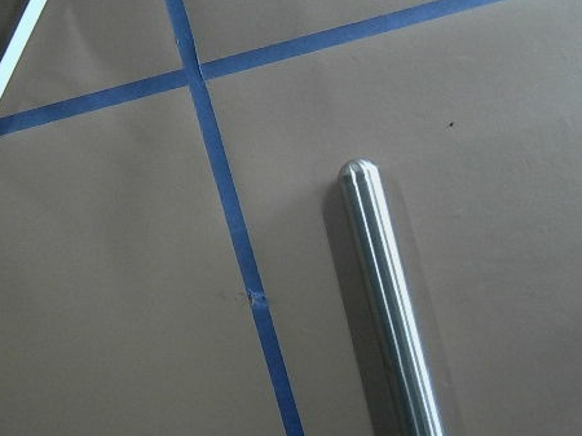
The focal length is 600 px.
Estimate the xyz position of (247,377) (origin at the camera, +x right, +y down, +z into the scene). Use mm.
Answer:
(-25, 91, 343)

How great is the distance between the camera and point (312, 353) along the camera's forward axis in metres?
0.345

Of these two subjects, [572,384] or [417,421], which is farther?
[572,384]

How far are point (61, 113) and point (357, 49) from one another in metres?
0.173

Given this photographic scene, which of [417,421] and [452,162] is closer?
[417,421]

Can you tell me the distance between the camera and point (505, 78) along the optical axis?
1.150ft

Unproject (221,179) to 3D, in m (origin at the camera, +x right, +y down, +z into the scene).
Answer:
(-0.040, -0.022, 0.346)

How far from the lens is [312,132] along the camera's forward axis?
347 millimetres

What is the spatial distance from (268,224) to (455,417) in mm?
156

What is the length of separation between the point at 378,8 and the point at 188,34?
0.110 m

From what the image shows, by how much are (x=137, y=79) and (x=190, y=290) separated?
0.124m

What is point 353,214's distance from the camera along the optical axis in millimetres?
337

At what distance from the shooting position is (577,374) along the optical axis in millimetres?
348

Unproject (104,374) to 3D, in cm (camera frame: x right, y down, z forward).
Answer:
(-10.6, 8.9, 34.1)

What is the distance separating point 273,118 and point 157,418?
0.184 m

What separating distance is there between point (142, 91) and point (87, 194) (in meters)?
0.067

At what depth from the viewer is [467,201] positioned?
1.144ft

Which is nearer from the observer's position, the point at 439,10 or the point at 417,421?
the point at 417,421

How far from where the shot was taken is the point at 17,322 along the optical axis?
341 mm

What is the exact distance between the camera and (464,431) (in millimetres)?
346

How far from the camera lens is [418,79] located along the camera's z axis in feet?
1.146
